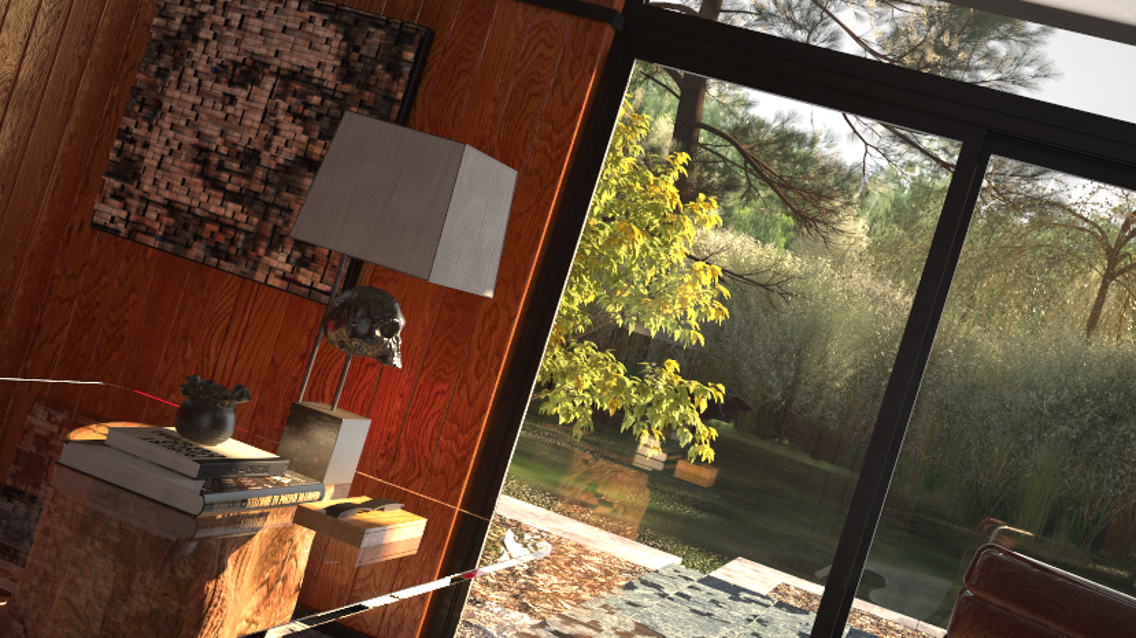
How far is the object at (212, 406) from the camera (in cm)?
214.9
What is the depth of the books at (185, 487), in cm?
212.6
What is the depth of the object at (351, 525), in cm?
217.0
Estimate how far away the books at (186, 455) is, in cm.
213.4
